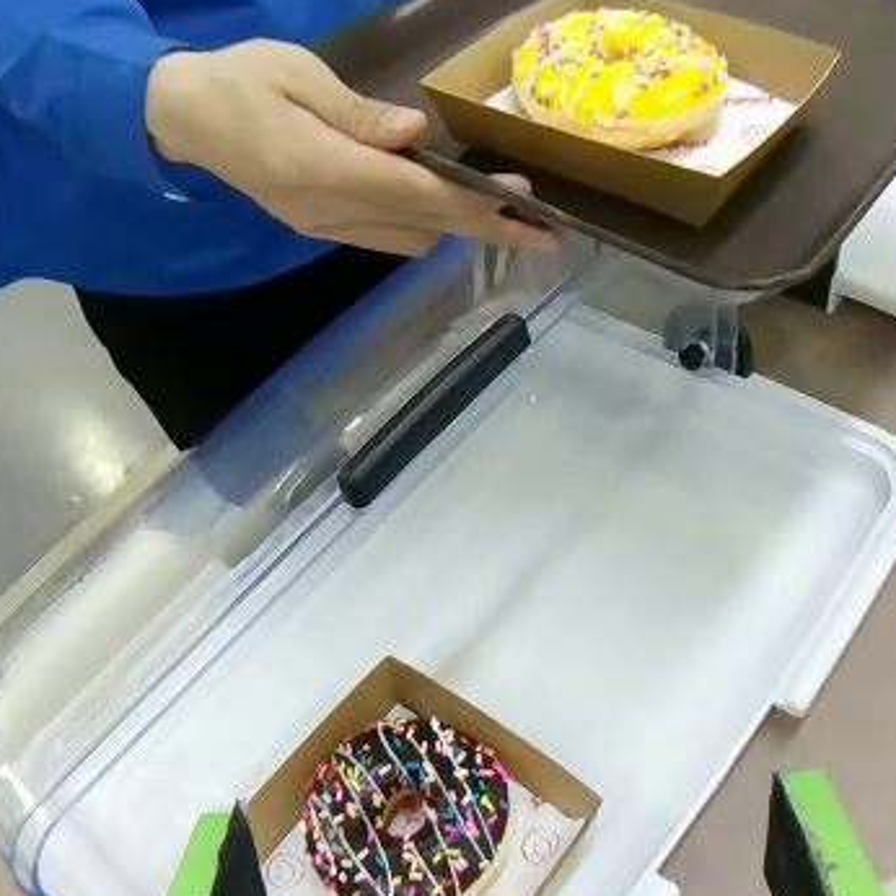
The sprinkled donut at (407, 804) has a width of 9 cm.
